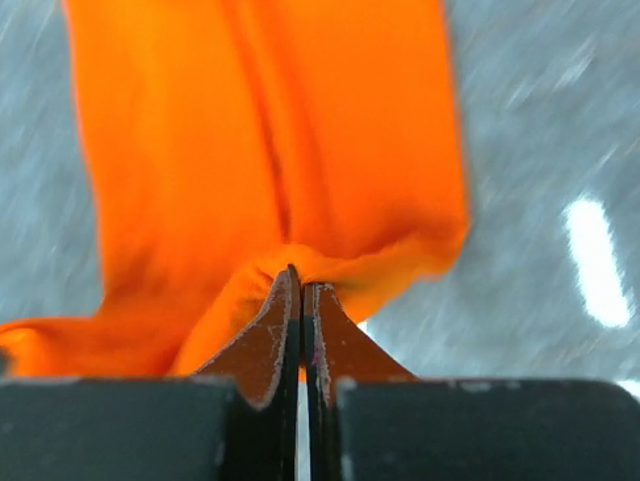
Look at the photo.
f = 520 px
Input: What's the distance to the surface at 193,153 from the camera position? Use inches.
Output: Somewhere near 10.2 in.
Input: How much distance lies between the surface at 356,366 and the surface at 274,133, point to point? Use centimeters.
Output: Roughly 17.5 cm.
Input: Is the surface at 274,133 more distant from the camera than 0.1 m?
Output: yes
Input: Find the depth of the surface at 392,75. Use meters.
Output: Somewhere near 0.224 m.
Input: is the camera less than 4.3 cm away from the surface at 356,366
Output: no
